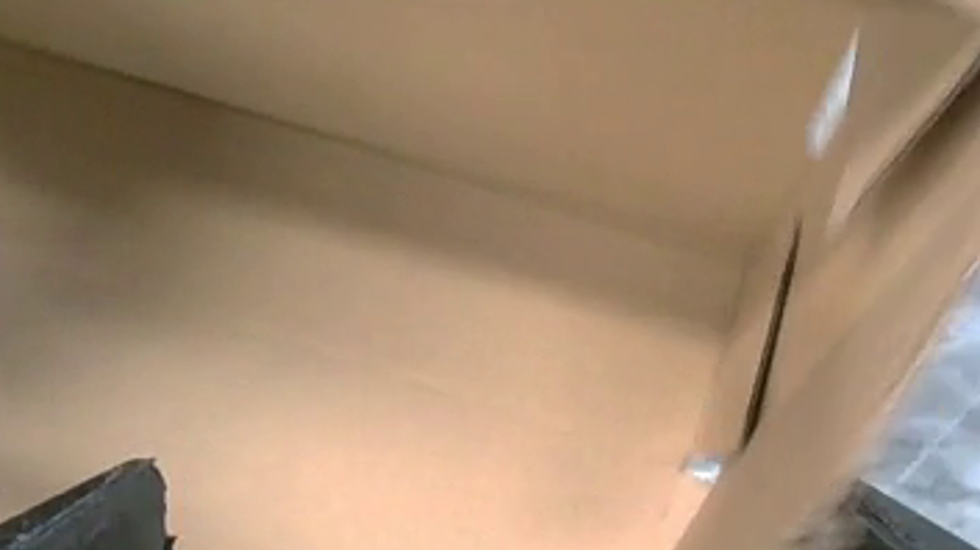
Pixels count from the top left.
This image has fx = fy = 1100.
What is the projected distance from the fingertips to the cardboard at x=378, y=112 along the approach direction?
About 5.9 inches
How far do I need to slide sideways to line up with the cardboard at x=378, y=112?
1.2 inches to the left
